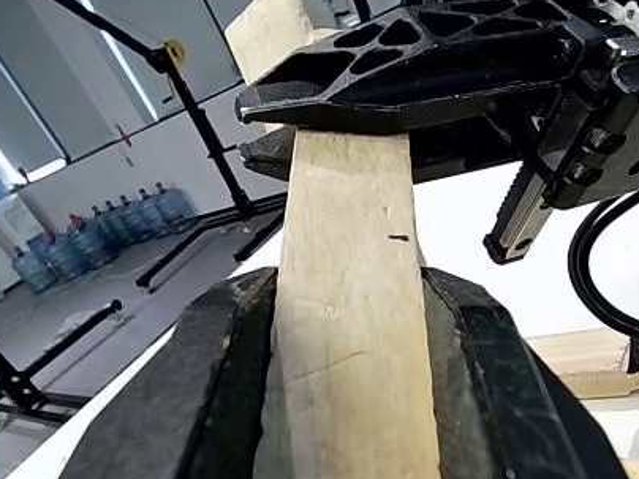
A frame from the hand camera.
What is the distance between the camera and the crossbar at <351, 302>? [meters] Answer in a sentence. The distance from the camera to the crossbar at <351, 302> is 0.090 meters.
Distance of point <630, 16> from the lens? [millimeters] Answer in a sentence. The distance between the lens and point <630, 16> is 117 millimeters.
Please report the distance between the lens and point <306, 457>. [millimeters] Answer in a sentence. The distance from the camera to point <306, 457> is 75 millimeters.
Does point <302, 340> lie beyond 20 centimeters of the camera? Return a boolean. False
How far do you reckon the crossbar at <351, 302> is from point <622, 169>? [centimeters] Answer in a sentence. The distance of the crossbar at <351, 302> from point <622, 169> is about 8.7 centimeters.
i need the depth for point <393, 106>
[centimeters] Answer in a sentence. The camera sees point <393, 106> at a depth of 10.7 centimeters.
